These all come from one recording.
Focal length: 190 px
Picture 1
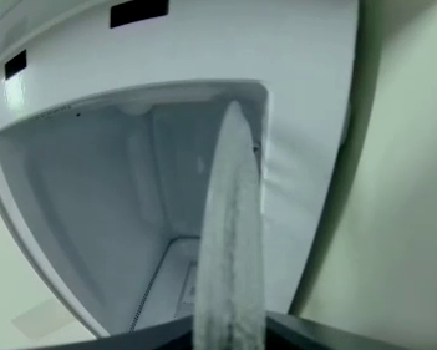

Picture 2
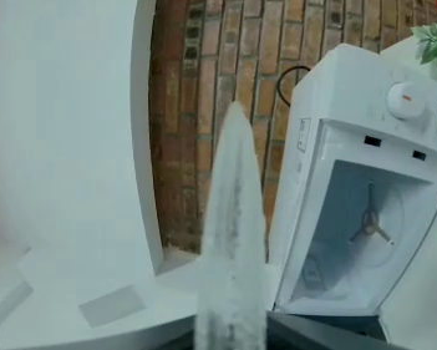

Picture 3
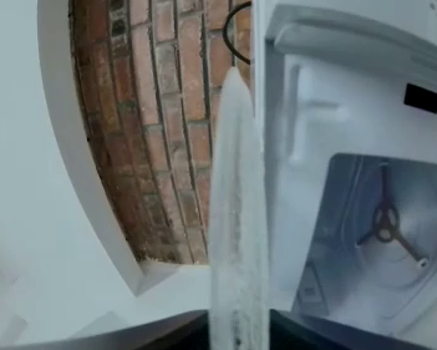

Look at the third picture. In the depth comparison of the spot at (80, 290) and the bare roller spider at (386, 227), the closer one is the bare roller spider at (386, 227).
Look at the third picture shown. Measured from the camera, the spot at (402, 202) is 19.1 centimetres away.
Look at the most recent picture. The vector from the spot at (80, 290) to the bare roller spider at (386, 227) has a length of 94.8 centimetres.
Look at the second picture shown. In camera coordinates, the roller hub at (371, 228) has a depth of 32.3 centimetres.
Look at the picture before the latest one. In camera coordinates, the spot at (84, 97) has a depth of 51.4 centimetres.
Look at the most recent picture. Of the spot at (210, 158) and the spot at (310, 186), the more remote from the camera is the spot at (210, 158).
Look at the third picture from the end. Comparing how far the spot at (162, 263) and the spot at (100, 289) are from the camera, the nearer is the spot at (100, 289).
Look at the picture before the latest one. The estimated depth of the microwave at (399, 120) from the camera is 14.9 centimetres.
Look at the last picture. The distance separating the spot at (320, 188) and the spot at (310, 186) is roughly 0.5 centimetres.
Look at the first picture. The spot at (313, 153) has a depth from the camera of 7.3 centimetres.
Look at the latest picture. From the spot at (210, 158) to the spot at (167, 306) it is 47.3 centimetres.
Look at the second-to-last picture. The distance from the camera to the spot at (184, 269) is 67.5 centimetres.
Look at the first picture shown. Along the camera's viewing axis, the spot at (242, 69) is 6.4 centimetres out.
